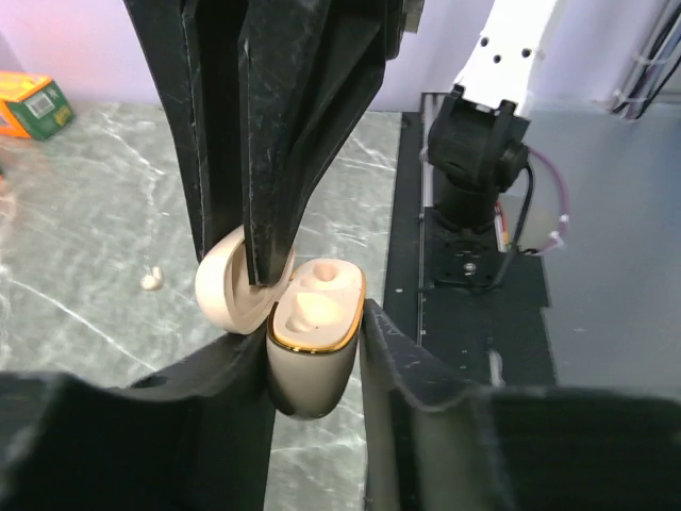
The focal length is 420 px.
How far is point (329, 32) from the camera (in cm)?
10.7
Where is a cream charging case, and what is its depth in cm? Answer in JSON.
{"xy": [313, 324], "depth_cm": 11.0}
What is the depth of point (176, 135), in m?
0.10
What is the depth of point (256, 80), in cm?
8.6
